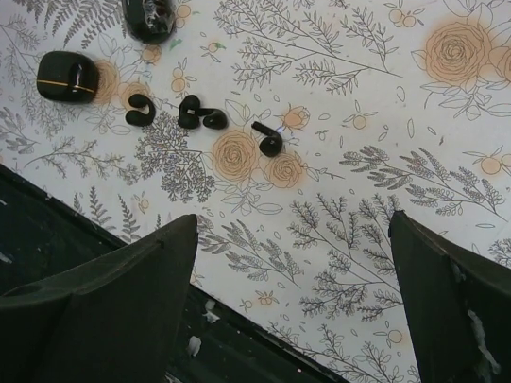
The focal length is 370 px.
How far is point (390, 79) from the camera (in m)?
0.255
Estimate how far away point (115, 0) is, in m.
0.322
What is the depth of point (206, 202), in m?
0.293
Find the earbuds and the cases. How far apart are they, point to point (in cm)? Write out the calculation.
Earbuds: pixel (217, 119), depth ≈ 28.0 cm
Cases: pixel (67, 77), depth ≈ 30.7 cm
Difference in the image plane ≈ 13.8 cm
Depth difference = 30.7 - 28.0 = 2.7 cm
Distance = sqrt(difference in the image plane^2 + depth difference^2) = sqrt(13.8^2 + 2.7^2) = 14.1 cm
